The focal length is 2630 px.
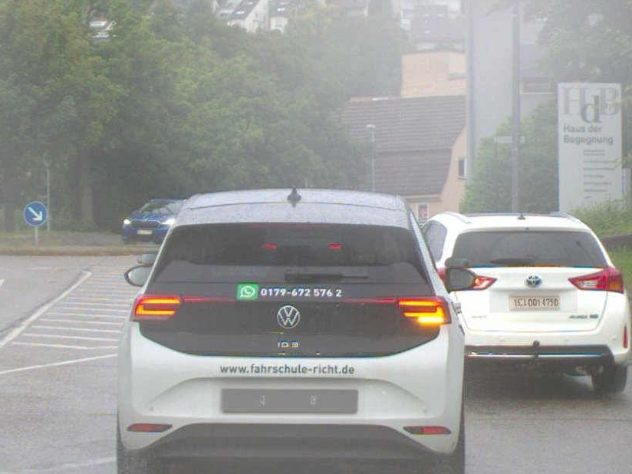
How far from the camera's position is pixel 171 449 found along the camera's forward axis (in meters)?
12.5

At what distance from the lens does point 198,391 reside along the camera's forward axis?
488 inches

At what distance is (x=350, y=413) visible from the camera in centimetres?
1234

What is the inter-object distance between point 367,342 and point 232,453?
822 mm

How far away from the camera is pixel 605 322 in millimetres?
19923

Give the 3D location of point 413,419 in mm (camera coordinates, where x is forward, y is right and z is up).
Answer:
(12393, 458, -856)

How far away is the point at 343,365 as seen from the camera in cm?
1239

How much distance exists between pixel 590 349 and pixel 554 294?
51cm

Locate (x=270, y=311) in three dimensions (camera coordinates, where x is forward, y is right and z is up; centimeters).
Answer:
(1248, -22, -35)

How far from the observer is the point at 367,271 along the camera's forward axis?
12.5m

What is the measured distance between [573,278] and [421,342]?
7.68 m

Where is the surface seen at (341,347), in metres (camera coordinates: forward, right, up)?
(12.37, 0.12, -0.52)

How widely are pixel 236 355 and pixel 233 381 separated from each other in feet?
0.69

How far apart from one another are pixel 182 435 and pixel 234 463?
281 mm

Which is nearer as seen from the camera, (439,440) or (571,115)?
(439,440)

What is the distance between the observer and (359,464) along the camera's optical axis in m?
12.4

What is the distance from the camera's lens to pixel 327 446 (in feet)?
40.5

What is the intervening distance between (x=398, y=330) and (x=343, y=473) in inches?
28.4

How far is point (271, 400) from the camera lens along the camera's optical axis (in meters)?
12.4
